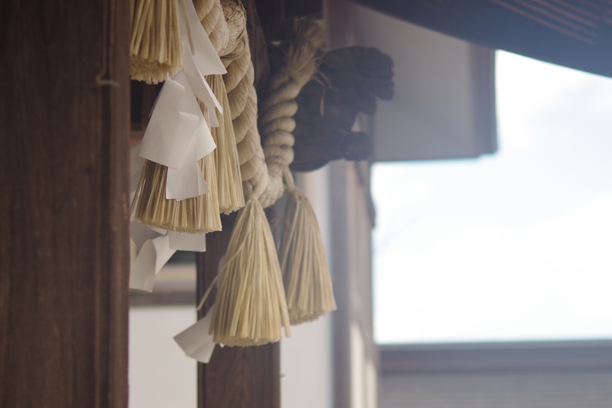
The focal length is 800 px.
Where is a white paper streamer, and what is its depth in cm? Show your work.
Pixel: (169, 128)
Endpoints: (162, 164), (177, 82)
Size in the image = √((177 − 162)² + (164 − 82)²) = 83 px
Real size ≈ 13.5 cm
Distance = focal length × real size / size in the image = 800 × 13.5 / 83 = 130.1 cm
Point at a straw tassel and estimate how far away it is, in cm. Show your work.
Pixel: (250, 284)
Endpoints: (248, 344), (254, 195)
Size in the image = √((254 − 248)² + (344 − 195)²) = 149 px
Real size ≈ 29.6 cm
Distance = focal length × real size / size in the image = 800 × 29.6 / 149 = 158.9 cm
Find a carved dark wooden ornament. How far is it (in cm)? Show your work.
Pixel: (339, 106)
Endpoints: (303, 170), (373, 49)
Size in the image = √((373 − 303)² + (170 − 49)²) = 140 px
Real size ≈ 37.1 cm
Distance = focal length × real size / size in the image = 800 × 37.1 / 140 = 212.0 cm
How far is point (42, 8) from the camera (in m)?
1.123
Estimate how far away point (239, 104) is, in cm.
157.5
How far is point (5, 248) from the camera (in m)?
1.108
